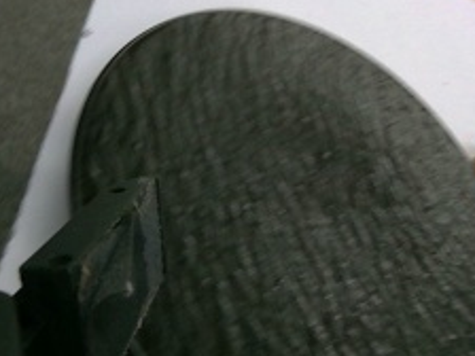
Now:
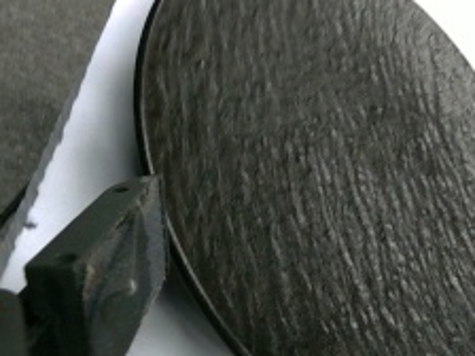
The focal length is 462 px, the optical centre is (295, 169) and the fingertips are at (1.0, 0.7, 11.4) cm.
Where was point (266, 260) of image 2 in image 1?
[213, 318]
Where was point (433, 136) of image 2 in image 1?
[386, 170]
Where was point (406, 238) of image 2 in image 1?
[364, 273]
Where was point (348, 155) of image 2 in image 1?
[297, 203]
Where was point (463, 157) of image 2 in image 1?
[419, 185]
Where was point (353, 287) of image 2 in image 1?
[308, 330]
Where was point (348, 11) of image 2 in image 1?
[285, 68]
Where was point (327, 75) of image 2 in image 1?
[269, 131]
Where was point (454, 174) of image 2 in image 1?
[412, 203]
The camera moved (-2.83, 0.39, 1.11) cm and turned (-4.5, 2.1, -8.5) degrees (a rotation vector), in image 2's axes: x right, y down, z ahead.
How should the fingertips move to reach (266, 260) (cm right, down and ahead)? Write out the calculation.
Same point in image 1: (213, 318)
Lens distortion: small
Without the rotation = (213, 318) rotated by (4.5, -2.1, 8.5) degrees = (179, 265)
Shift in x = 179 − 266 = -87 px
Pixels from centre = 179 − 295 = -116 px
Depth = (focal length × move right − pixels from centre × move ahead) / shift = (462 × (-2.83) − (-116) × 1.11) / (-87) = (-1307.46 − (-128.76)) / (-87) = -1178.7 / (-87) = 13.5 cm
Right of the camera = (x − centre x) × depth / focal length = (266 − 295) × 13.5 / 462 = -0.8 cm
Down from the camera = (y − centre y) × depth / focal length = (260 − 169) × 13.5 / 462 = 2.7 cm
From the fingertips = (right, down, depth) − fingertips = (-0.8, 2.7, 13.5) − (1.0, 0.7, 11.4) = (-1.8, 2.0, 2.1) cm
Between the fingers? no
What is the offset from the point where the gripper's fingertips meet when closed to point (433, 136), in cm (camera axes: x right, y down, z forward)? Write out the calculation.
Same point in image 1: (386, 170)
Lens distortion: small
Without the rotation = (386, 170) rotated by (4.5, -2.1, 8.5) degrees = (370, 146)
Shift in x = 370 − 433 = -63 px
Pixels from centre = 370 − 295 = 75 px
Depth = (focal length × move right − pixels from centre × move ahead) / shift = (462 × (-2.83) − 75 × 1.11) / (-63) = (-1307.46 − 83.25) / (-63) = -1390.71 / (-63) = 22.1 cm
Right of the camera = (x − centre x) × depth / focal length = (433 − 295) × 22.1 / 462 = 6.6 cm
Down from the camera = (y − centre y) × depth / focal length = (136 − 169) × 22.1 / 462 = -1.6 cm
From the fingertips = (right, down, depth) − fingertips = (6.6, -1.6, 22.1) − (1.0, 0.7, 11.4) = (5.6, -2.3, 10.7) cm
Between the fingers? no
